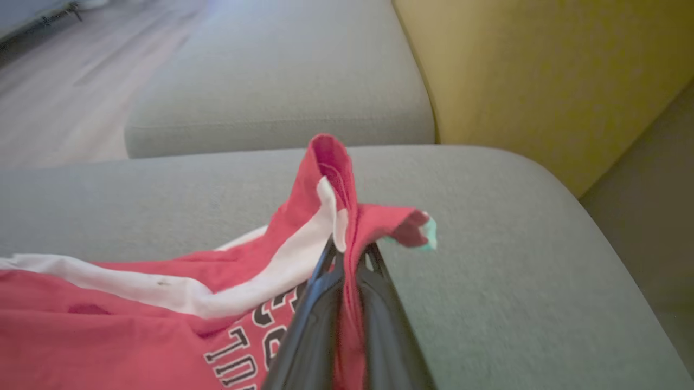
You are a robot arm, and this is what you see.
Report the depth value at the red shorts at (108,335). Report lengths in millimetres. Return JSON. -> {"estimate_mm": 157}
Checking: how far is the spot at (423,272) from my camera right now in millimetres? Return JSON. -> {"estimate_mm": 218}
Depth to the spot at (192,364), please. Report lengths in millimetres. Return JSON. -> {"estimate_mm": 154}
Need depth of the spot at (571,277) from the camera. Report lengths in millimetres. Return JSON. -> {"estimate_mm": 220}
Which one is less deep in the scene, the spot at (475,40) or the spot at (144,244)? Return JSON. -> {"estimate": "spot at (144,244)"}
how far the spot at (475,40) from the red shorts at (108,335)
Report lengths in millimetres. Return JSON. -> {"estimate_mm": 504}
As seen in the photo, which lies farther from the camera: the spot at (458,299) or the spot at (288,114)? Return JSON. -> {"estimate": "spot at (288,114)"}
